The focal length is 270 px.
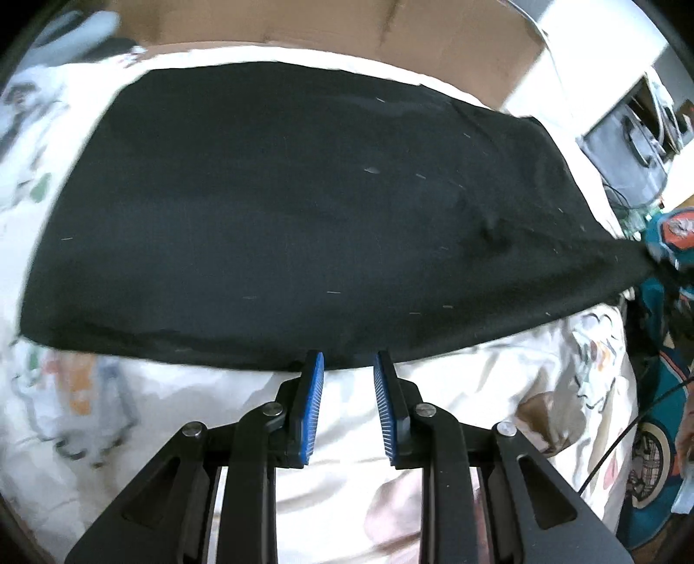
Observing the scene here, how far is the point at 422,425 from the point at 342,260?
0.371ft

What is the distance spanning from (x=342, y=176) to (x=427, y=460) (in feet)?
0.586

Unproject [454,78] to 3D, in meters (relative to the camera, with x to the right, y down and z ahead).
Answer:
(0.180, -0.358, 0.314)

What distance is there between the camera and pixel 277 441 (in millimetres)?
70

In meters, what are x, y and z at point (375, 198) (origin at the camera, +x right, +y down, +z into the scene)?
(0.021, -0.067, 0.183)

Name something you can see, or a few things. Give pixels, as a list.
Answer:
- printed bedsheet [499, 391]
- black garment [304, 208]

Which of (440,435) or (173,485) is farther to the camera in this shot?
(440,435)

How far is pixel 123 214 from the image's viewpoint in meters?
0.133

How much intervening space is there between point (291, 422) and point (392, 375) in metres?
0.044

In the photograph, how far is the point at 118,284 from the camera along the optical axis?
0.123 m

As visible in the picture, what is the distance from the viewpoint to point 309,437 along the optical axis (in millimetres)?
75

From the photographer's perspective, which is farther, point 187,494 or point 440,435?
point 440,435

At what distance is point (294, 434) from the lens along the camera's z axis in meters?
0.072

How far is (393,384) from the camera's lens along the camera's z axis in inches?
3.75

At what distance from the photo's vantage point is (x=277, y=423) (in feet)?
0.248

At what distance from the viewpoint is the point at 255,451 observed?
0.062 metres
